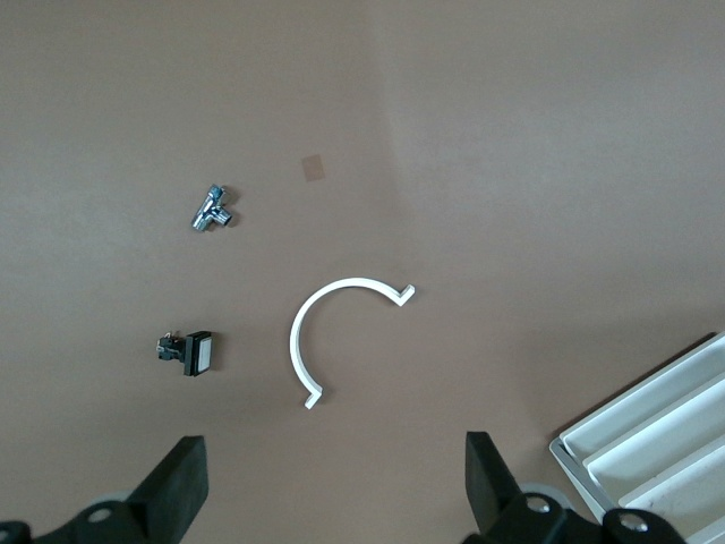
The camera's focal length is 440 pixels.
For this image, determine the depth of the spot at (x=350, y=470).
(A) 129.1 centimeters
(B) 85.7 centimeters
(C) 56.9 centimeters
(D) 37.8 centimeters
C
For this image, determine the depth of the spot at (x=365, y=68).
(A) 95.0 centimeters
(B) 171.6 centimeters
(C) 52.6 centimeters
C
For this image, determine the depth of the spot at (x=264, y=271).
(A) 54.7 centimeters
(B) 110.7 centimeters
A
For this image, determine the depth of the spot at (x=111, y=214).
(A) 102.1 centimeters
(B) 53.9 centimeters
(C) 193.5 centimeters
B
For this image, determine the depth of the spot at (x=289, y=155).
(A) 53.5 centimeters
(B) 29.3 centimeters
A
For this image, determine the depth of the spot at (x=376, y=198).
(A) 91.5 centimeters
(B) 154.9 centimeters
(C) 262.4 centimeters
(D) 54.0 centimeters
D
